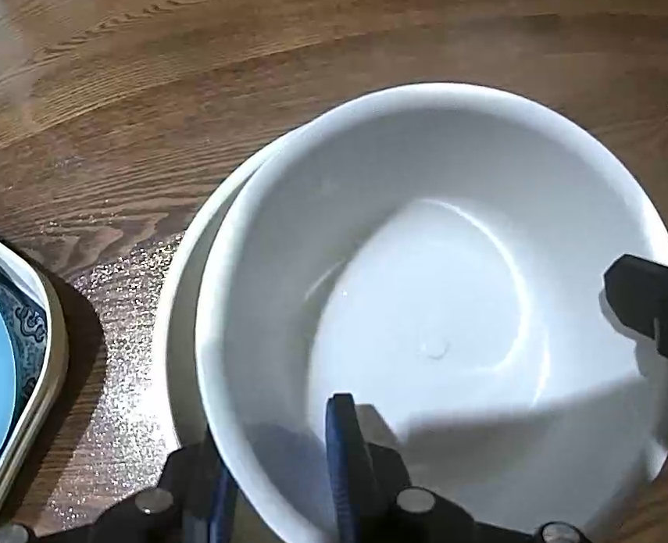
What is the depth value of the point @ (180,295)? Tell me briefly.

That's 11.4 cm.

Compute the norm of the vector from the large white bowl @ (442,295) to pixel (216,116). Tell me briefly.

~13.4 cm

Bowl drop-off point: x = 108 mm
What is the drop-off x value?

The bowl drop-off x value is 108 mm.

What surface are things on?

A brown wood-grain surface

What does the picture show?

Black gripper fingers are at a large white bowl sitting over another white dish on a wood-grain surface, with part of a light-rimmed container at the left edge.

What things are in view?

A white bowl, another white dish beneath it, black gripper parts, and a light-rimmed container with blue items inside.

